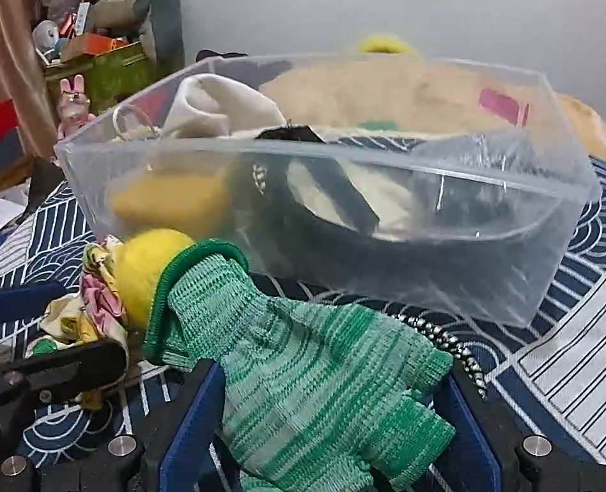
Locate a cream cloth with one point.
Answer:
(223, 110)

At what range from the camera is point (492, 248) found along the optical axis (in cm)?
13.0

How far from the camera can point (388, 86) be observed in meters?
0.26

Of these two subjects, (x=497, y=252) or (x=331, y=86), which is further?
(x=331, y=86)

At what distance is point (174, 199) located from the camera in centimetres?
17.8

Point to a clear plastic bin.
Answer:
(549, 257)

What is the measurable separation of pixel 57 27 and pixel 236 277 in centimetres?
201.5

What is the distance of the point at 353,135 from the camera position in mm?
304

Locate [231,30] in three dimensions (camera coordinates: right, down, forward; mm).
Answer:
(-323, -943, 1525)

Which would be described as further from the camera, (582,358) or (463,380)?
(582,358)

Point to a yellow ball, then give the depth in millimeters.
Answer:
(146, 257), 151 millimeters

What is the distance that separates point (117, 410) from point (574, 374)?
18.9 cm

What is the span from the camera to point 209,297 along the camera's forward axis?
5.16 inches

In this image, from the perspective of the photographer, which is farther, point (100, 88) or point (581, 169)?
point (100, 88)

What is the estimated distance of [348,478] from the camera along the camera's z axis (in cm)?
9.5

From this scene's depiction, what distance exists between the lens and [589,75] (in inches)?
43.51

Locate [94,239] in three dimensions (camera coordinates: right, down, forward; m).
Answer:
(-0.145, -0.006, 0.248)

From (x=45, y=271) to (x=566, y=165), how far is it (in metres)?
0.30

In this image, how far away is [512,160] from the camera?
15.8 cm

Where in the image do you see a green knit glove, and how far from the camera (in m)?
(319, 392), 0.103 m

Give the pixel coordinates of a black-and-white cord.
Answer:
(462, 354)

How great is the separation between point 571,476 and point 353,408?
0.06 metres
